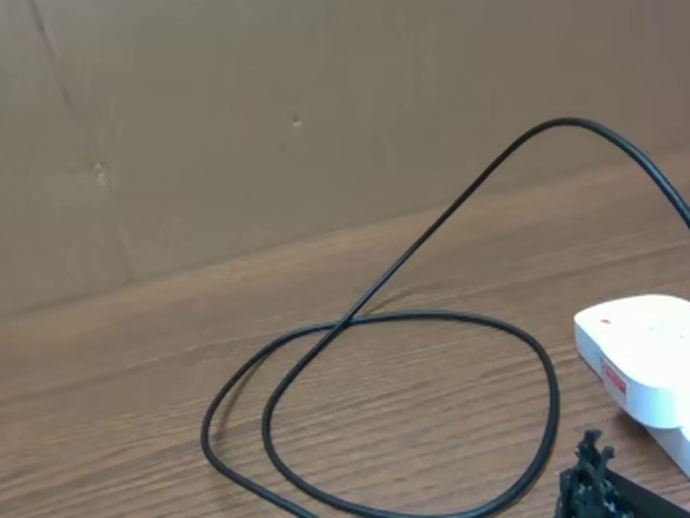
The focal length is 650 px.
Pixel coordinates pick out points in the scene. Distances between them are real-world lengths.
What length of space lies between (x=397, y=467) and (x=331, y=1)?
0.390m

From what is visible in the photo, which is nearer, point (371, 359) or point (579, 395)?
point (579, 395)

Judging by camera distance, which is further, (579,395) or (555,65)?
(555,65)

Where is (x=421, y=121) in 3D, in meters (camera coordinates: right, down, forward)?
(0.067, -0.126, 0.608)

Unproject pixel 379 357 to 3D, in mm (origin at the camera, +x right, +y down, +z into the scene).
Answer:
(21, 65, 440)

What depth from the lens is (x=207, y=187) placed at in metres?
0.607

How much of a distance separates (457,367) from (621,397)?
0.338 ft

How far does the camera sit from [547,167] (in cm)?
64.0

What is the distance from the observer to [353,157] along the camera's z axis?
0.613 metres

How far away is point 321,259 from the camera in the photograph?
0.589 m

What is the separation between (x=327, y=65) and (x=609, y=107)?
0.259 metres

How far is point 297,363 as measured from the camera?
1.479ft

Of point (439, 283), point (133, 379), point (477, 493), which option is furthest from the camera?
point (439, 283)

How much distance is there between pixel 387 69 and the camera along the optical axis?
58.4 centimetres

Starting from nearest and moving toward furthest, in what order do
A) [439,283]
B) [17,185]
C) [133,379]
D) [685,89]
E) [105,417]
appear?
[105,417], [133,379], [439,283], [17,185], [685,89]

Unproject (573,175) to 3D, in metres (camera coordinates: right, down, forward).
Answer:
(0.205, -0.077, 0.629)

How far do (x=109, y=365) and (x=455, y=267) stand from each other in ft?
0.936

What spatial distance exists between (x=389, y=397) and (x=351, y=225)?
0.265m

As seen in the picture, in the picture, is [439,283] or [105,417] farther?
[439,283]

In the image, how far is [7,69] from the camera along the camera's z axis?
54.1 centimetres

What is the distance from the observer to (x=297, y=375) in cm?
43.9

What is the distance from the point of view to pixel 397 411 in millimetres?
390

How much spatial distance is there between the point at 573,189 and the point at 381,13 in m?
0.227
